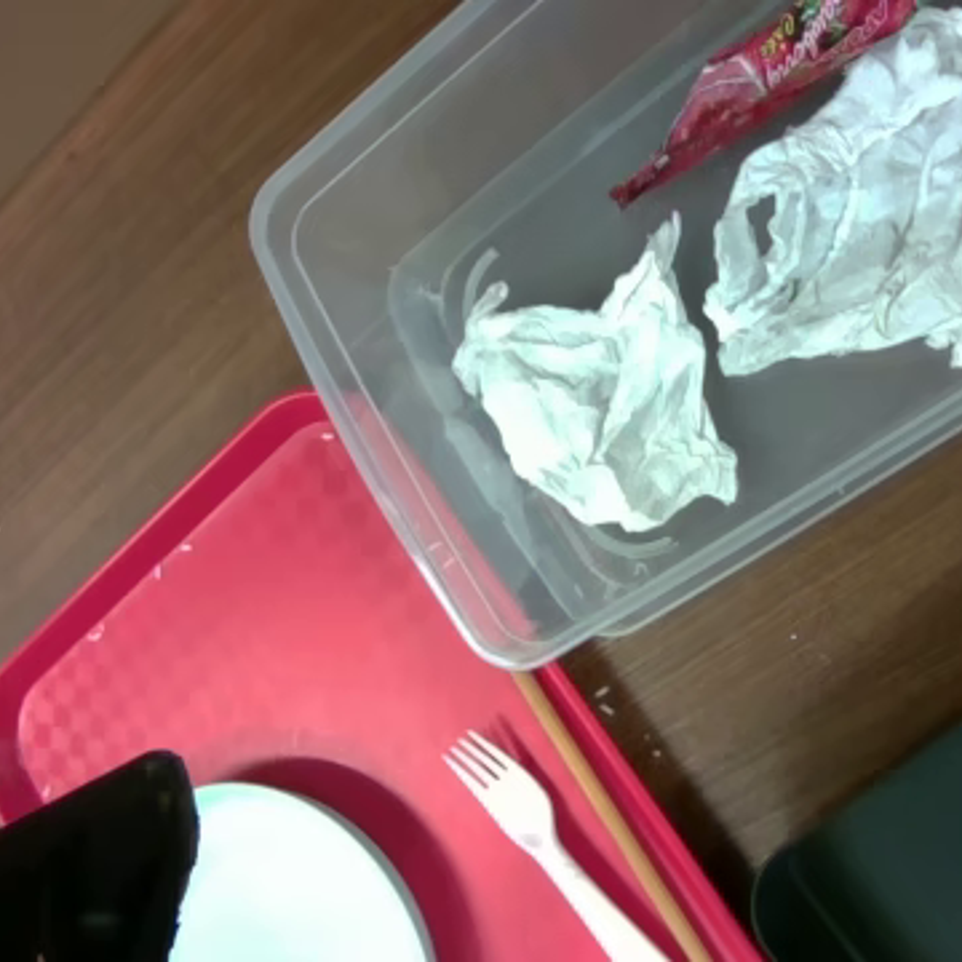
Q1. Determine if the red wrapper is positioned left of the end effector. Answer yes or no.
A1. No.

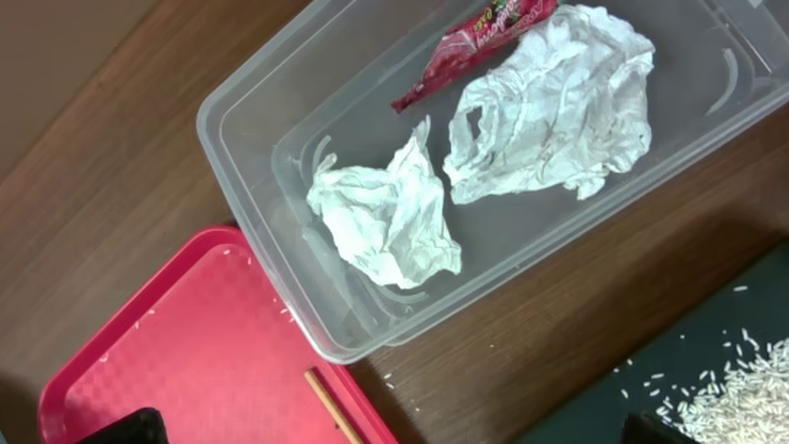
Q2. Determine if the red wrapper is positioned left of the end effector. Answer yes or no.
A2. No.

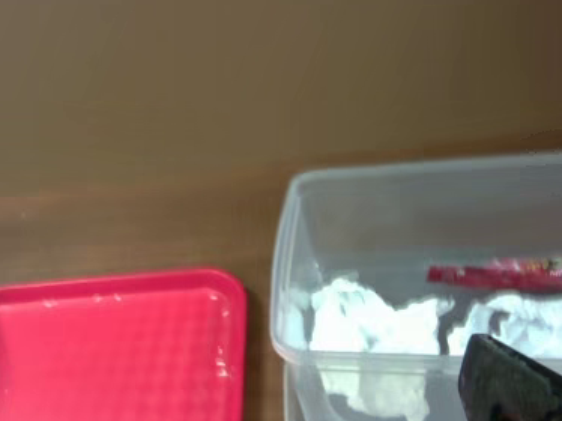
Q3. Determine if the red wrapper is positioned left of the end effector. Answer yes or no.
A3. No.

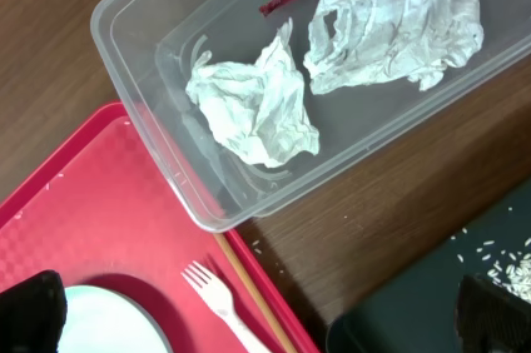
Q4. Determine if the fork is positioned left of the end effector. Answer yes or no.
A4. Yes.

